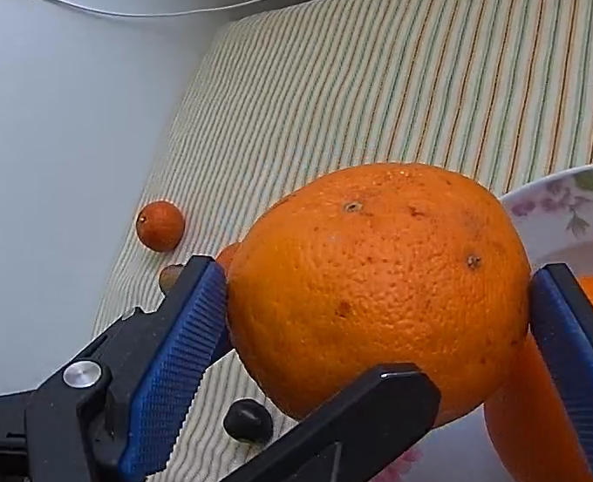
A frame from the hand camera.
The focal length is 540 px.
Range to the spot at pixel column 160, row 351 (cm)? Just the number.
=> 9.1
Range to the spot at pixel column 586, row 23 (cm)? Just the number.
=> 21.2
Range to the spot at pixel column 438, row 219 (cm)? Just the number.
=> 11.0
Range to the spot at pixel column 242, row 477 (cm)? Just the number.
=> 8.9
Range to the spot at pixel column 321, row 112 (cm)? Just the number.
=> 33.7
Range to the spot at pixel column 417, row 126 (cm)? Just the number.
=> 27.5
